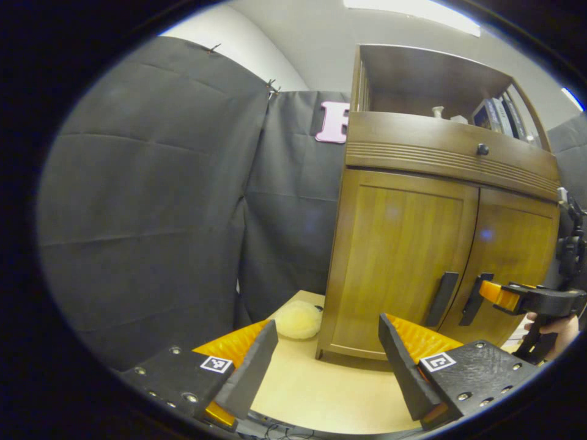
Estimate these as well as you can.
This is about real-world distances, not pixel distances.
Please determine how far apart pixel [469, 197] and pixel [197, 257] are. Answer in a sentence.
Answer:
It's about 979 millimetres.
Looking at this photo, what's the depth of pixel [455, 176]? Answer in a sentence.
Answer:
Its depth is about 269 millimetres.
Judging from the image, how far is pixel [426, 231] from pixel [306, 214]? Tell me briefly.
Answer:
Looks like 734 millimetres.
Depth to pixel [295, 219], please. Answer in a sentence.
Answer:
The camera is 1028 millimetres from pixel [295, 219].
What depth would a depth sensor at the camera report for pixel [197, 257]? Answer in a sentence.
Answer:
I'd estimate 802 millimetres.
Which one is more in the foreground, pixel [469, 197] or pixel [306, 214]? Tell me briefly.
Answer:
Should be pixel [469, 197].
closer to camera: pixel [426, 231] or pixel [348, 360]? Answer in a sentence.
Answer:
Pixel [426, 231] sits closer.
